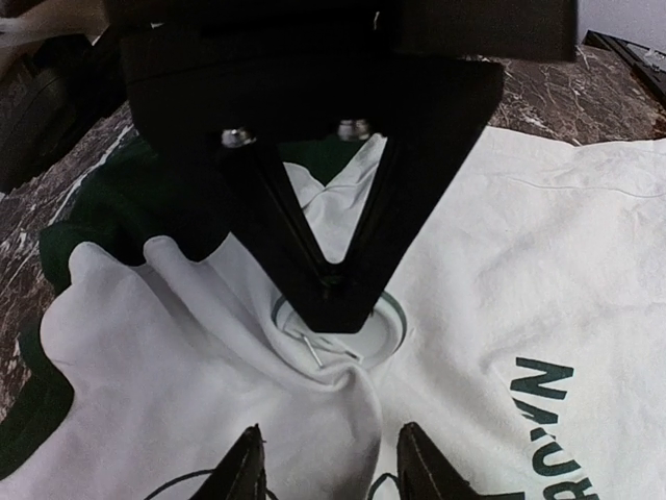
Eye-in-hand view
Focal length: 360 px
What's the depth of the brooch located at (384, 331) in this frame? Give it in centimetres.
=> ~10.8 centimetres
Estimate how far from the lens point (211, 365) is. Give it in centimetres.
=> ~15.0 centimetres
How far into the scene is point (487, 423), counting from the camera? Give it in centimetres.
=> ~11.6 centimetres
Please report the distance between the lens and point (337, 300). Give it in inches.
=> ~3.7 inches
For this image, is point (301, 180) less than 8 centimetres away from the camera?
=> nope
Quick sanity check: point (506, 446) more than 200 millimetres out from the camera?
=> nope
